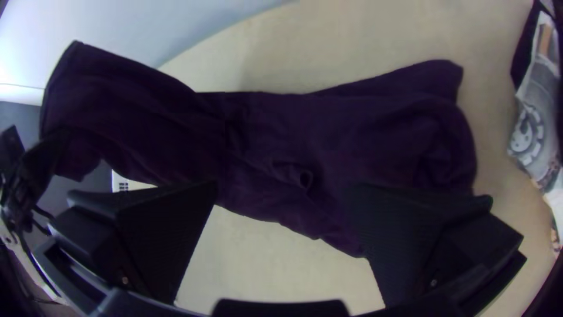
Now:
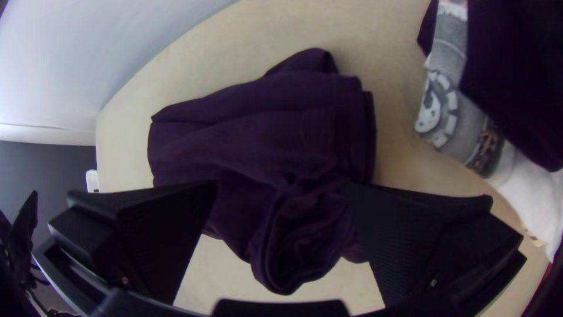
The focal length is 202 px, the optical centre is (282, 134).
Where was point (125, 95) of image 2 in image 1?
[181, 65]
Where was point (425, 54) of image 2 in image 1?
[515, 87]
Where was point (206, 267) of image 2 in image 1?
[273, 264]
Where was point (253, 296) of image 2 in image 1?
[324, 295]
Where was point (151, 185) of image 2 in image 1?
hidden
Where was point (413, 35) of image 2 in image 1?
[508, 67]
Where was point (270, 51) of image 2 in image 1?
[394, 48]
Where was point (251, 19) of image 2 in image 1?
[368, 9]
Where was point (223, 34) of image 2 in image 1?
[333, 17]
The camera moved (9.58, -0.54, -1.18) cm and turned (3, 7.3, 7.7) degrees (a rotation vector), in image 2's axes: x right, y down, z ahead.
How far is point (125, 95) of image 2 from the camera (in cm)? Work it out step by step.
In image 1: (181, 65)
Lens distortion: too large to triangulate
Depth ~ 38.7 cm
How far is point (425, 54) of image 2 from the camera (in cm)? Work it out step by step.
In image 1: (515, 87)
Lens distortion: too large to triangulate
Depth ~ 13.6 cm
